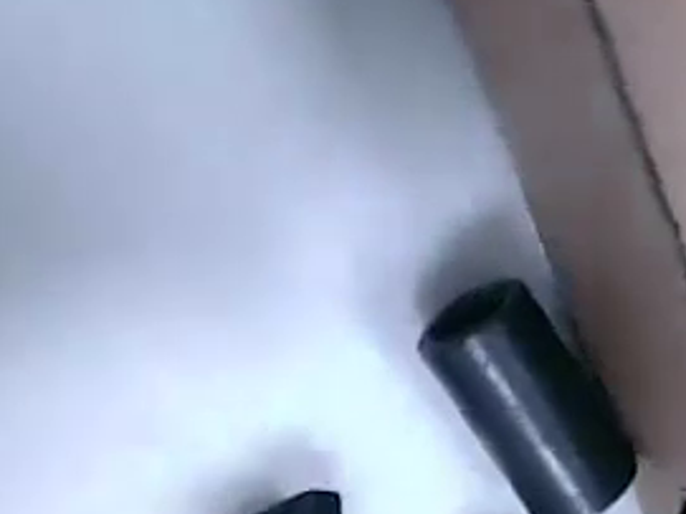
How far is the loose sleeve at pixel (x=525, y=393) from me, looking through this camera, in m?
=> 0.153 meters
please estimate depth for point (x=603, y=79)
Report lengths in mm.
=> 123 millimeters
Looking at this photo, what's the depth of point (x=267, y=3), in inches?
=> 6.2 inches
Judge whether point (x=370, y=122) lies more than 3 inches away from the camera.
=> yes
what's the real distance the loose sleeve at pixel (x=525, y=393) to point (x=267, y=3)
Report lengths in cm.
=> 6.3 centimeters
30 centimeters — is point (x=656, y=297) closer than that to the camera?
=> yes
